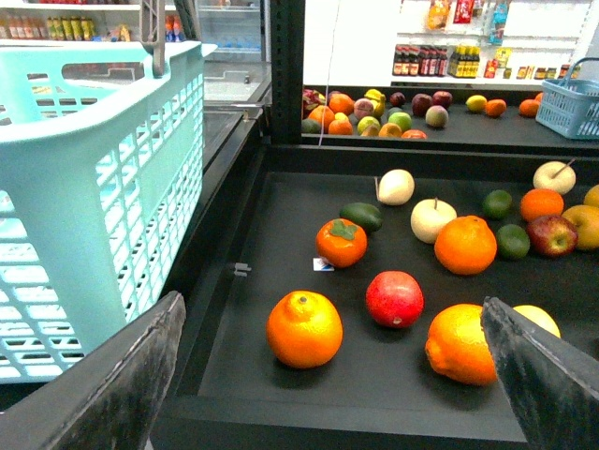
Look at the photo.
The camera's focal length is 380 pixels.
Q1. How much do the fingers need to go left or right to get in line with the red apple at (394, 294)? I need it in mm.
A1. Right: 125 millimeters

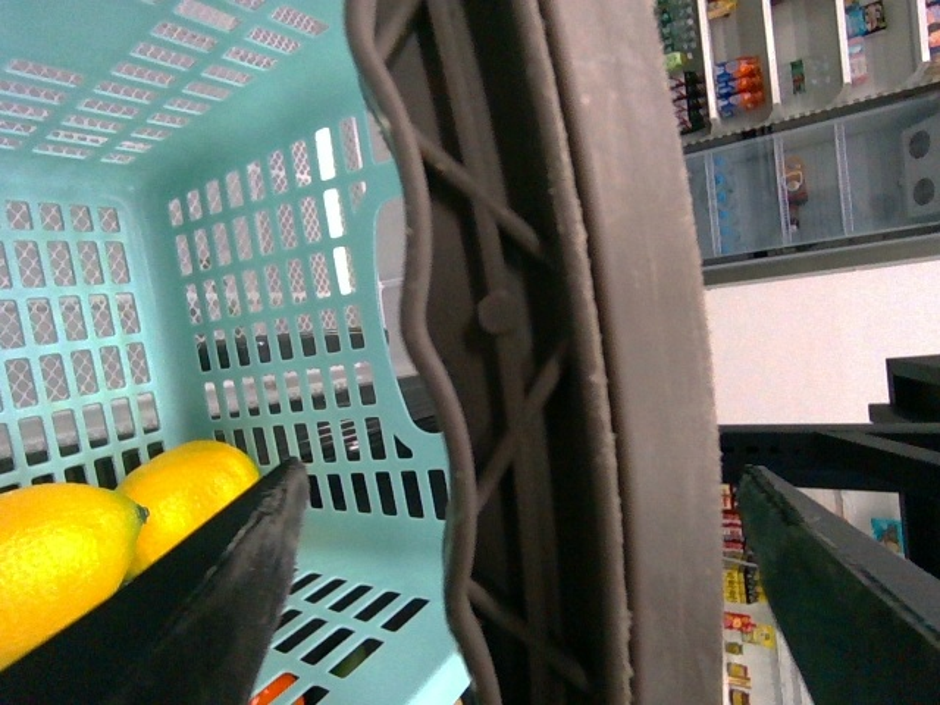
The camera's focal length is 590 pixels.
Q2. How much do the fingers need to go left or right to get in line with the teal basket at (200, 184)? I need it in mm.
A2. Left: 145 millimeters

